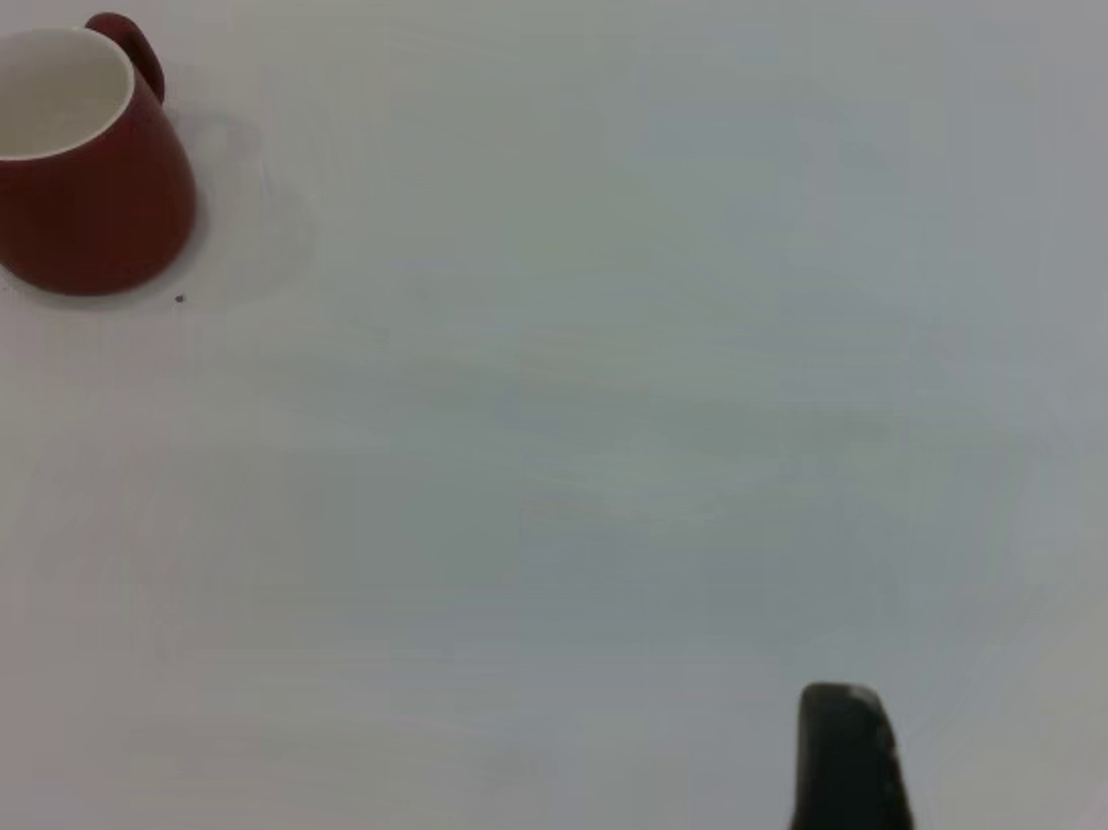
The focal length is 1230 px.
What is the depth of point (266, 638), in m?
0.486
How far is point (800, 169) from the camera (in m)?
0.614
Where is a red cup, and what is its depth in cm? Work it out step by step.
Position in the image: (92, 199)
Edges: (98, 15), (98, 295)
Apparent size = 295 - 15 = 280 px
Physical size ≈ 12.4 cm
Distance = focal length × physical size / apparent size = 1230 × 12.4 / 280 = 54.5 cm
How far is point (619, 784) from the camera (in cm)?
46.2
